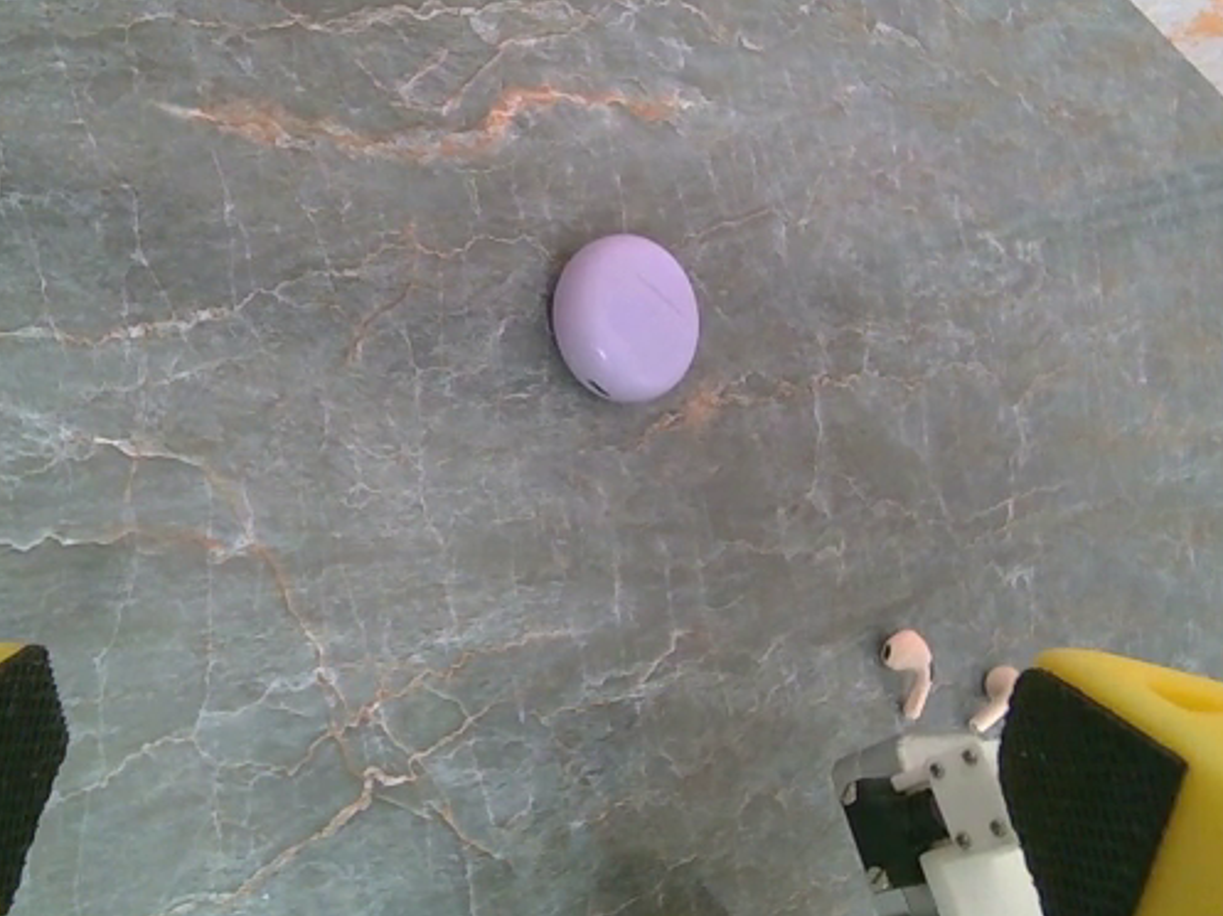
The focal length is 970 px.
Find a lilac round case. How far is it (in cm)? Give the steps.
Pixel: (626, 321)
Edge pixels: (625, 235), (625, 402)
Apparent span = 402 - 235 = 167 px
Actual span: about 4.9 cm
Depth = focal length * actual span / apparent span = 970 * 4.9 / 167 = 28.5 cm
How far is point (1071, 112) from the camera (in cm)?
52.2
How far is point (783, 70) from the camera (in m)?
0.371
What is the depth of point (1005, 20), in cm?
48.9
